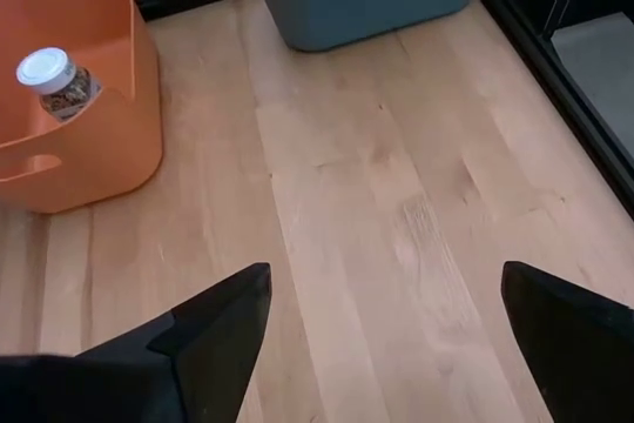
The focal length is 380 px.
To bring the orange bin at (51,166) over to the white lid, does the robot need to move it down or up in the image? Up.
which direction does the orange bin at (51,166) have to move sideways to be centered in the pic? Right.
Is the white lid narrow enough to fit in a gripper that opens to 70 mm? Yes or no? Yes.
